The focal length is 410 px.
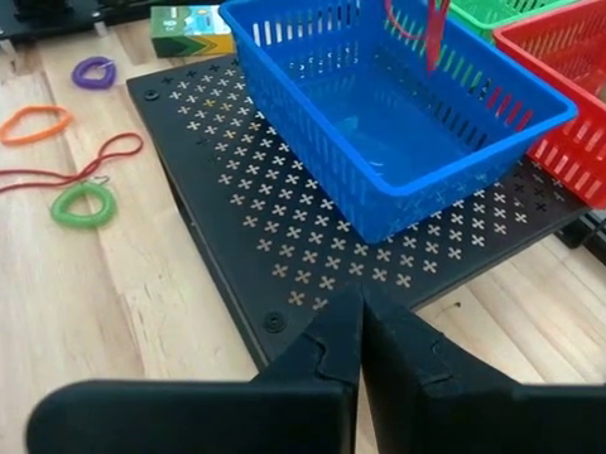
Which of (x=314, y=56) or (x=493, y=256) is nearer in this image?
(x=493, y=256)

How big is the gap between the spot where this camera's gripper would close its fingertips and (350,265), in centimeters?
8.4

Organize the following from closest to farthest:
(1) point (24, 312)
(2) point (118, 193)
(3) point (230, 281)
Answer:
(3) point (230, 281), (1) point (24, 312), (2) point (118, 193)

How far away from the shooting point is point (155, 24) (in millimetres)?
514

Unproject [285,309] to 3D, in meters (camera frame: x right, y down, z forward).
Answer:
(-0.007, 0.036, 0.178)

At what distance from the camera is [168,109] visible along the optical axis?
254 mm

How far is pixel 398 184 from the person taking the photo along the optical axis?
0.22 meters

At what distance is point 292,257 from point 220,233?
0.123 feet

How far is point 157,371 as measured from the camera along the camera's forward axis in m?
0.29

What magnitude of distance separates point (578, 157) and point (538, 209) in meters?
0.03

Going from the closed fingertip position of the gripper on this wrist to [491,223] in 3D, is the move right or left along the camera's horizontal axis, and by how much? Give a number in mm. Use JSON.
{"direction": "right", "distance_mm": 83}

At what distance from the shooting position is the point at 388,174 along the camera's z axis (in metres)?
0.22

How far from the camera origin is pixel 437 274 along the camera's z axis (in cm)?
19.1

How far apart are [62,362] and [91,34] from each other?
436 millimetres

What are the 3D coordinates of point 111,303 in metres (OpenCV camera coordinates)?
(-0.148, 0.059, 0.325)

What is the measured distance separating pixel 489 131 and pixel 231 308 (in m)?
0.22

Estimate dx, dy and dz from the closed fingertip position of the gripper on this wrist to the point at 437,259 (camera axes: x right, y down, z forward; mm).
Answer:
(49, -4, 87)

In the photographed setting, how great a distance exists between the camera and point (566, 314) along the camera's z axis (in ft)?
1.08

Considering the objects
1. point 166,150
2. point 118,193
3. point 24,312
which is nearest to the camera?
point 166,150

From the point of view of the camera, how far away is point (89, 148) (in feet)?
1.39

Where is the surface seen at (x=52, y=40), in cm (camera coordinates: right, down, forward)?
(-31.5, -23.5, 53.1)

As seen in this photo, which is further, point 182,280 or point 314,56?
point 182,280

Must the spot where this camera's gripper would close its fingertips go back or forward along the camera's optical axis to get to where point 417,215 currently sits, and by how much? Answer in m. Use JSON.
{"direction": "forward", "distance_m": 0.078}

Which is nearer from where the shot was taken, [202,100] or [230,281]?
[230,281]

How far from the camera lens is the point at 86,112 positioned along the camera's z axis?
0.45m

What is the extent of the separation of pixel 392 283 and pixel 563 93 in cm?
12.4

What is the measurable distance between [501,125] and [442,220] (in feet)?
0.20
